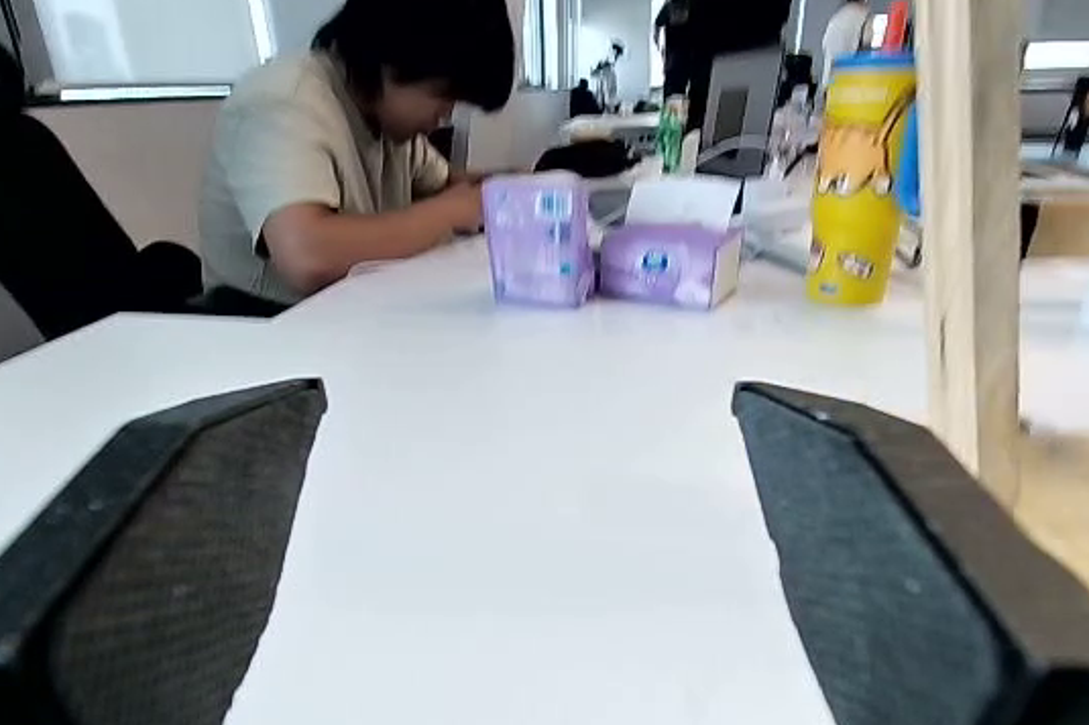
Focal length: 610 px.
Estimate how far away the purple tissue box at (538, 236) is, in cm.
58.2
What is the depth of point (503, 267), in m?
0.620
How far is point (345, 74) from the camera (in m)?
0.913
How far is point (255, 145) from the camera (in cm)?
79.5
